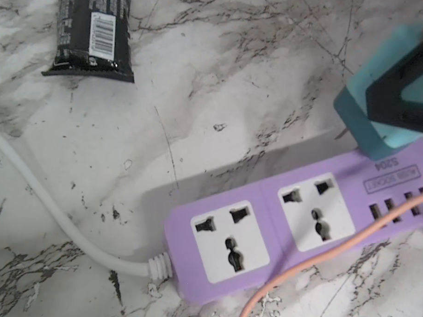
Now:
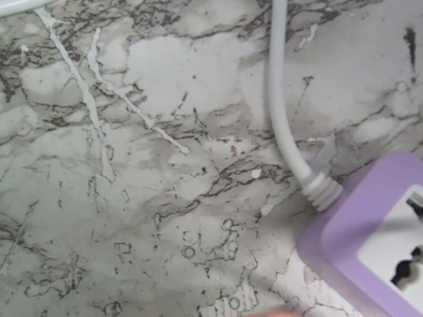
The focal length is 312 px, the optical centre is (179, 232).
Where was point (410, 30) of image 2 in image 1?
[112, 271]
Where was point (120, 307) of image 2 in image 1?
out of view
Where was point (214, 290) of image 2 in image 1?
out of view
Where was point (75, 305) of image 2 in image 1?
out of view
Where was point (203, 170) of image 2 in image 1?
out of view
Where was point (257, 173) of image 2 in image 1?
out of view
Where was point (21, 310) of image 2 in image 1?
out of view
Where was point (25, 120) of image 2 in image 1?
out of view
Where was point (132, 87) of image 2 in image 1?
out of view
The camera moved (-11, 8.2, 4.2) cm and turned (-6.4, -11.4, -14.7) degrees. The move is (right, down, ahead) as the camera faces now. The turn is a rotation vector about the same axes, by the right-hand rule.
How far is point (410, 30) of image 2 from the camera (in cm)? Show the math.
Match in image 1: (112, 271)
Lens distortion: small, but non-square pixels can throw off triangulation
Depth ≈ 14.3 cm
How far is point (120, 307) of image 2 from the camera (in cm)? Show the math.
Match in image 1: out of view, so can't triangulate
Depth ≈ 14.7 cm
